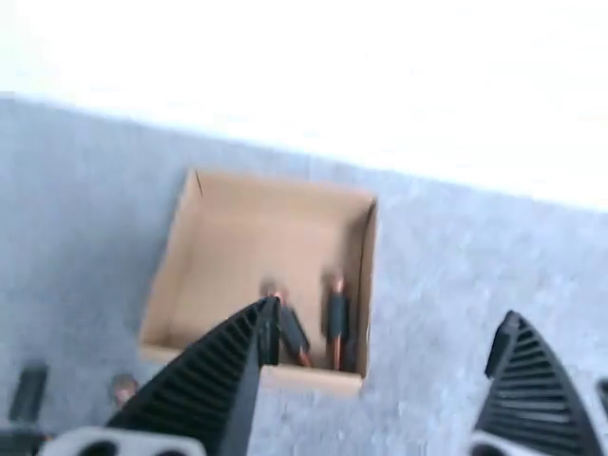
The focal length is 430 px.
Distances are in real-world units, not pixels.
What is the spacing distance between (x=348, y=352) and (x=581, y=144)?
0.28 meters

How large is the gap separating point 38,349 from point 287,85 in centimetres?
29.3

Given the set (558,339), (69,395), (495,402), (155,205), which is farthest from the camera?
(155,205)

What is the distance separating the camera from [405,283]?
0.37 metres

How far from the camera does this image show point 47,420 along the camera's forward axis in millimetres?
306

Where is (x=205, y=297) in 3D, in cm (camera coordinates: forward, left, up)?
(35.4, 9.0, -5.7)

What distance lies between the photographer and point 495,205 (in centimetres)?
41.1

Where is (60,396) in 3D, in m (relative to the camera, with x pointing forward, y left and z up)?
(0.314, 0.186, -0.123)

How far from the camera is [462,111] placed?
1.230 ft

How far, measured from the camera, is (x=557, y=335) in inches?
13.95

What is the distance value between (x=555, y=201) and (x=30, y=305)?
18.66 inches

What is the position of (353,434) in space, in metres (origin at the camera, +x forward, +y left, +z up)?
(0.309, -0.028, -0.148)

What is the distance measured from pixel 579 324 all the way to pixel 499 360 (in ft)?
1.04

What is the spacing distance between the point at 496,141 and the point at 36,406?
1.412 feet

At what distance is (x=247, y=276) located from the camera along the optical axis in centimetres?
36.4

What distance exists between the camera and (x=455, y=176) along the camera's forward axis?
425 mm

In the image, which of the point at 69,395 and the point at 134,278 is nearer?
the point at 69,395

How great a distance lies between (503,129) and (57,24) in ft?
1.29

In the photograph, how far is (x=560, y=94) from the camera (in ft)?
1.14

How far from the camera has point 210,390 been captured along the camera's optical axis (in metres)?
0.09

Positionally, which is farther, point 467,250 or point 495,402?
point 467,250

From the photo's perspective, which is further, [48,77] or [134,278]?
[48,77]

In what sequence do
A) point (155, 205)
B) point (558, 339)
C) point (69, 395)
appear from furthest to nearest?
point (155, 205)
point (558, 339)
point (69, 395)
